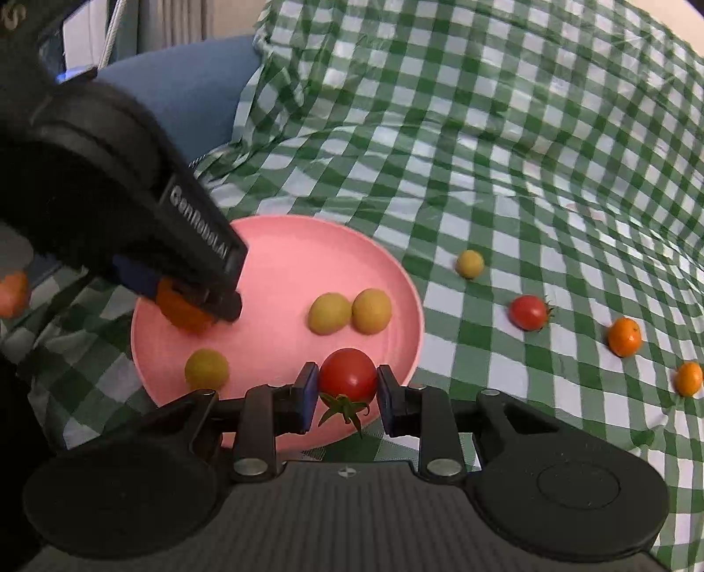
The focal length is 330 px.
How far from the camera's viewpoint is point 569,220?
39.0cm

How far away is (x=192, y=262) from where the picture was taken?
92 millimetres

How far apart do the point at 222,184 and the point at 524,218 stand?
37.1 centimetres

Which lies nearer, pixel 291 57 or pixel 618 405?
pixel 618 405

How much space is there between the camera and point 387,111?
0.48 m

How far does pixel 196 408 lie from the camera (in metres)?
0.08

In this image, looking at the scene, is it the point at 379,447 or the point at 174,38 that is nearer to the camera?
the point at 379,447

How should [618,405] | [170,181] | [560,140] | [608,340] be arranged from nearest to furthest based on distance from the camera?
[170,181] → [618,405] → [608,340] → [560,140]

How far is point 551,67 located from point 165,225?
60.2 centimetres

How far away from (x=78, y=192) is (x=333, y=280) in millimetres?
211

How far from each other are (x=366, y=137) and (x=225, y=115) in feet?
0.69

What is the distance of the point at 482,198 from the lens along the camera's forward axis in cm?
37.6

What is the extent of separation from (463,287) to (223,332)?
0.21 metres

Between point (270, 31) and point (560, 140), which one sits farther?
point (560, 140)

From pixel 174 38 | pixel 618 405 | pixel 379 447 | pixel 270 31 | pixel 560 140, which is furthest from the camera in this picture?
pixel 174 38

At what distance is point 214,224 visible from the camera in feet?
0.31

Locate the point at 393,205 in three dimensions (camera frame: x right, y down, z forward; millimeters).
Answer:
(51, -100, 358)

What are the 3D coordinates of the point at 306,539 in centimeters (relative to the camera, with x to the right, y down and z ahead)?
(-0.6, 3.7, 3.9)

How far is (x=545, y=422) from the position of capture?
69 millimetres

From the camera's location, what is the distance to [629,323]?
0.23 meters

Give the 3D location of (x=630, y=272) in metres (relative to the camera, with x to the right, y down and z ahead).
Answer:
(0.399, -0.032, 0.337)

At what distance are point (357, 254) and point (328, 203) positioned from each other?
10.3 cm

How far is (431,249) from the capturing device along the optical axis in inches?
12.58
